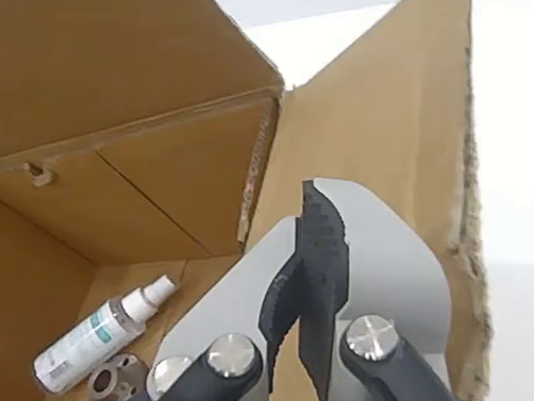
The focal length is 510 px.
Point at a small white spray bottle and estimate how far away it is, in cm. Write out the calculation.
Position in the image: (121, 316)
Edges: (39, 383), (171, 281)
Span in the image = √((171 - 39)² + (383 - 281)²) = 167 px
Physical span ≈ 13.9 cm
Depth = focal length · physical span / span in the image = 510 · 13.9 / 167 = 42.4 cm
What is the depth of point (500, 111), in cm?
40.5
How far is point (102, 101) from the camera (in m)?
0.297
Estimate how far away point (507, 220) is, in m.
0.353
